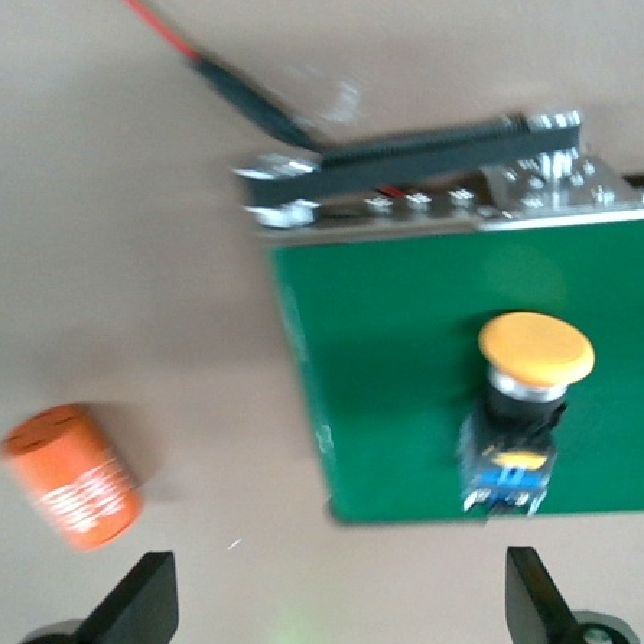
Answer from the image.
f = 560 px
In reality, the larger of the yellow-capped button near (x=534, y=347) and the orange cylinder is the orange cylinder.
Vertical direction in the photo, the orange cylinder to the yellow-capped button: up.
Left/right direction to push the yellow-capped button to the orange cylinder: left.
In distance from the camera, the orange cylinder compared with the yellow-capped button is farther.
